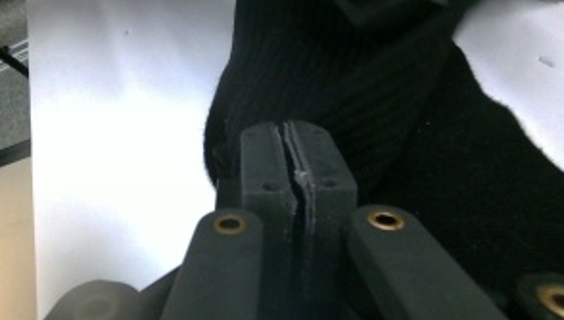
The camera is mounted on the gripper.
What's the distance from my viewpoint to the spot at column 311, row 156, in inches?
Roughly 3.3 inches from the viewpoint.
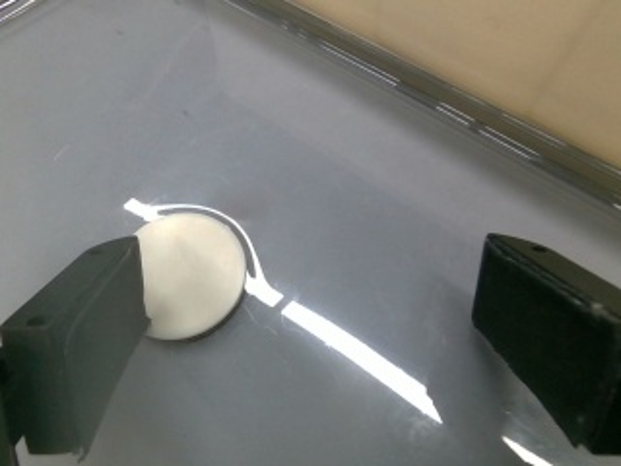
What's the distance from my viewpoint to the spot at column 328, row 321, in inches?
Roughly 4.2 inches from the viewpoint.
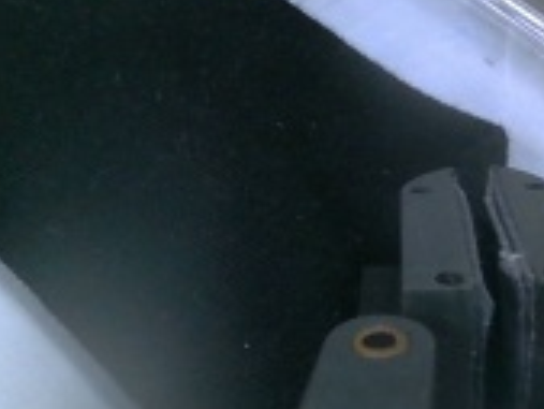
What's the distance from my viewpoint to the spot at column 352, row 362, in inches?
Roughly 2.5 inches from the viewpoint.
